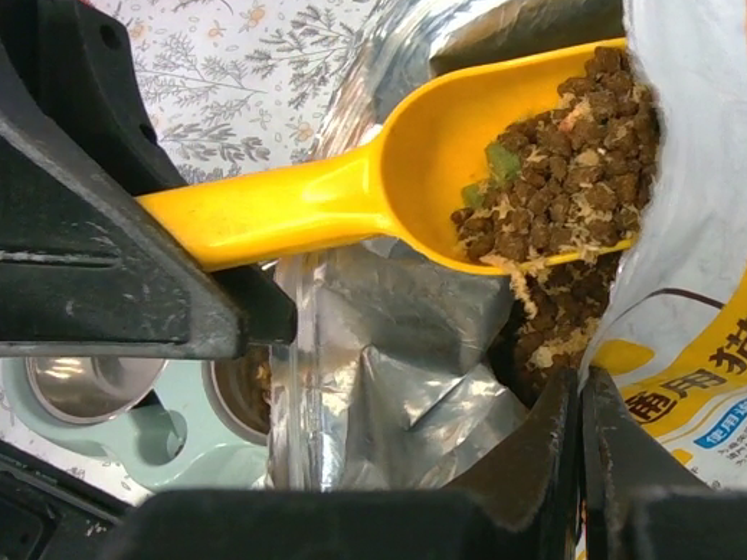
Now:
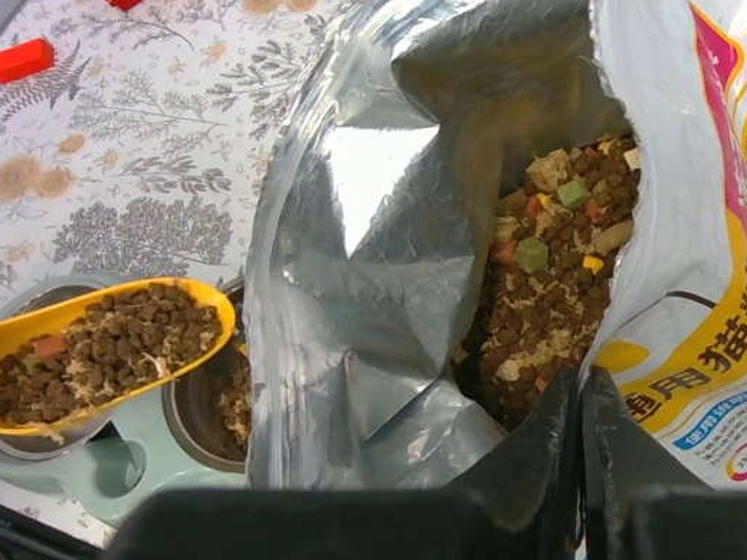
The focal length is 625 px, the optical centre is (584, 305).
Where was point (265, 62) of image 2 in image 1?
[305, 28]
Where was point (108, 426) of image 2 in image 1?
[151, 395]
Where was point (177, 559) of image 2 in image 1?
on the gripper
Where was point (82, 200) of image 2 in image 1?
hidden
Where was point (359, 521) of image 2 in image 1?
on the gripper
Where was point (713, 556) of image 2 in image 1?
on the gripper
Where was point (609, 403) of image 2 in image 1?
on the gripper
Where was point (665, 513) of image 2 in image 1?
on the gripper
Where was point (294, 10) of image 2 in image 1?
out of view
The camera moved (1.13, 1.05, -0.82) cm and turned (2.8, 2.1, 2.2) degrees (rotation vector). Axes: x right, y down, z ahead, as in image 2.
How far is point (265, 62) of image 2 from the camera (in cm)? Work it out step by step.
Match in image 1: (305, 28)
Lens distortion: small
With the camera's turn undone = (305, 28) rotated by (-2.8, -2.1, -2.2) degrees = (273, 71)
Disparity in y = 71 - 62 = 9 px, too small to triangulate
Depth by eye ≈ 54.9 cm
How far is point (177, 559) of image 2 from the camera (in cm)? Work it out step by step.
Match in image 1: it moves with the camera, so can't triangulate
Depth by eye ≈ 3.2 cm
